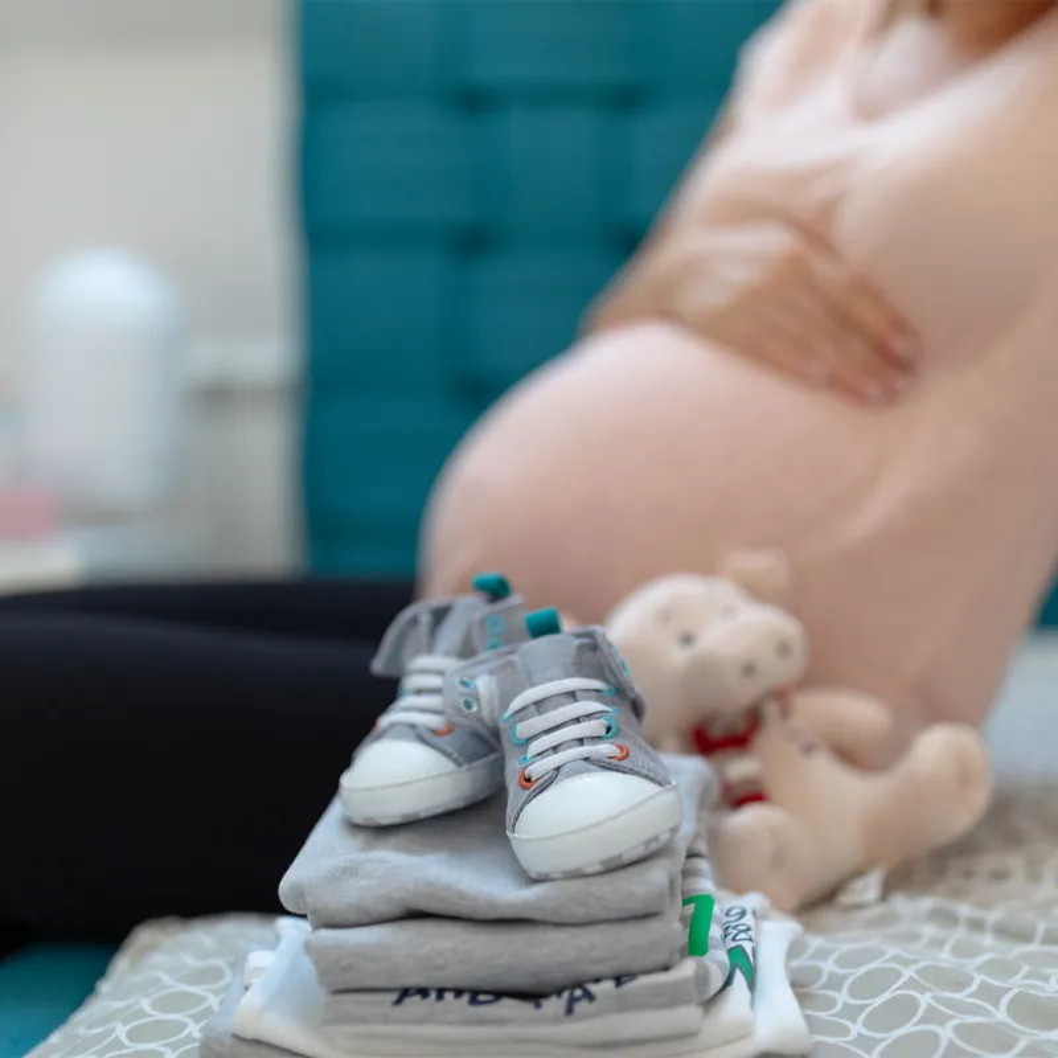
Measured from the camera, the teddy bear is 33.9 inches away.
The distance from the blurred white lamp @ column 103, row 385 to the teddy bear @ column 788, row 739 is 31.8 inches.
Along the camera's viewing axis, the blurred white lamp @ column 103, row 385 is 58.5 inches out.
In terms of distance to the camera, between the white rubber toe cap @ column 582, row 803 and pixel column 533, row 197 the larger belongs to pixel column 533, row 197.
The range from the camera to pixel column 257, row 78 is 67.2 inches.
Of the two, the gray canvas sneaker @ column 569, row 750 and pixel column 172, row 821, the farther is pixel column 172, row 821.
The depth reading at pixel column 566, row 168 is 60.2 inches.
